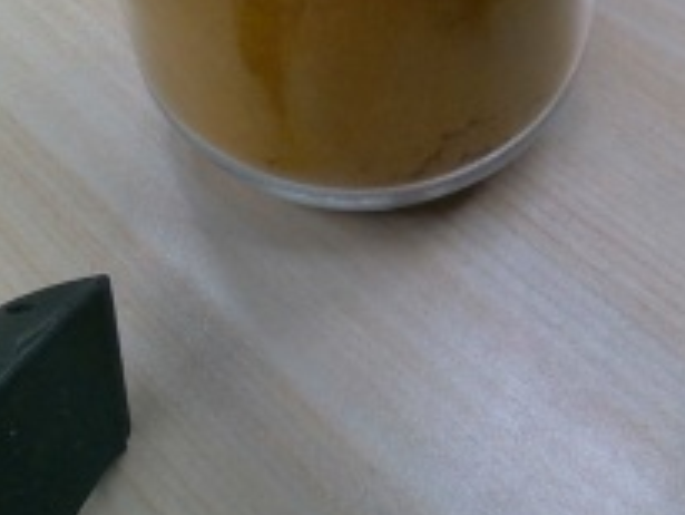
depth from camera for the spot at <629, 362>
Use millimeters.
About 130 mm.
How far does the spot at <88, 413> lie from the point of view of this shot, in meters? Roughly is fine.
About 0.09 m.
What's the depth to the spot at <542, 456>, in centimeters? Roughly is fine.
About 12 cm.
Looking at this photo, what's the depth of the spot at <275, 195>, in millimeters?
About 154 mm.
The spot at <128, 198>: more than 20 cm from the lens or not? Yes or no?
No.
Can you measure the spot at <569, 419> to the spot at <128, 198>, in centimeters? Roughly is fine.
About 10 cm.
